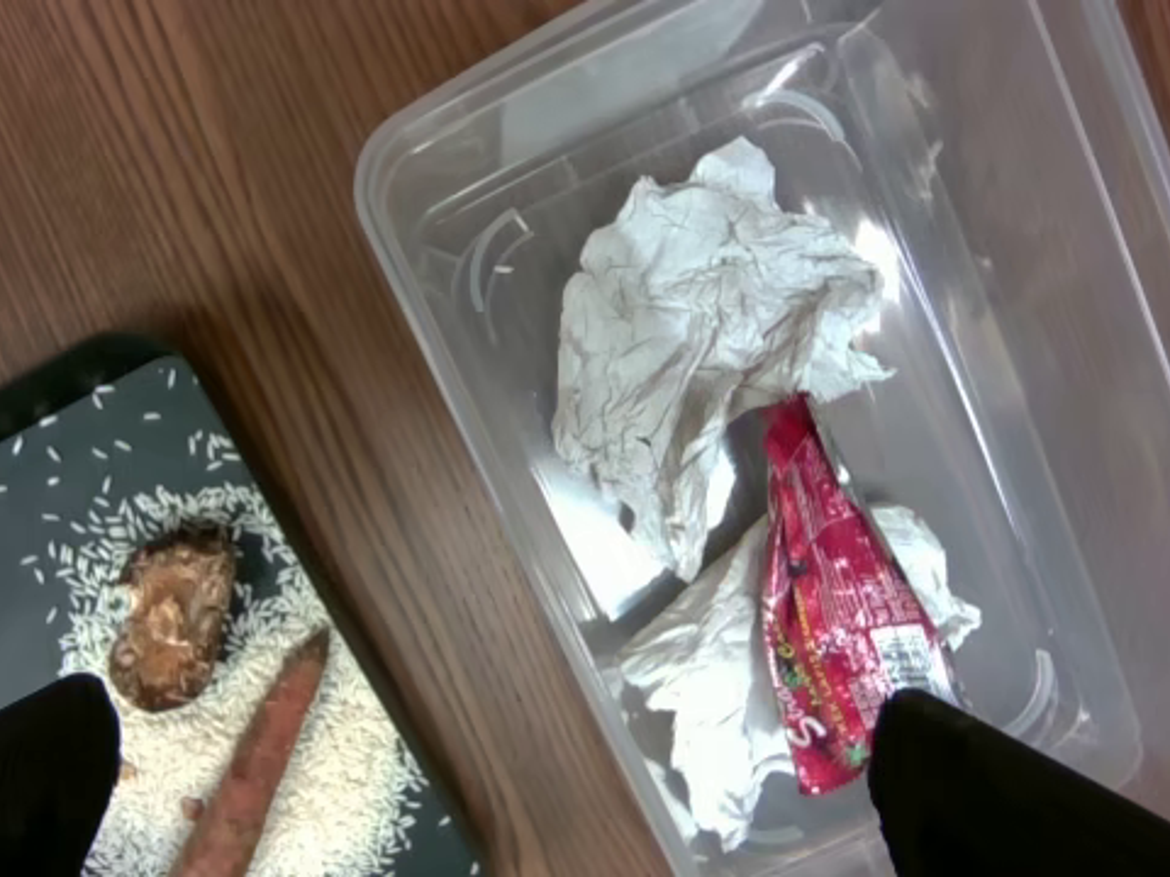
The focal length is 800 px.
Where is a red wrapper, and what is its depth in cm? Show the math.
Location: (854, 646)
Endpoints: (764, 607), (899, 573)
Size in the image = sqrt((899 - 764)^2 + (607 - 573)^2) = 139 px
Actual size ≈ 4.7 cm
Distance from the camera = focal length * actual size / size in the image = 800 * 4.7 / 139 = 27.1 cm
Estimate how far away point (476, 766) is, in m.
0.320
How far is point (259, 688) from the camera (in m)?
0.305
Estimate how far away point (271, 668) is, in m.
0.305
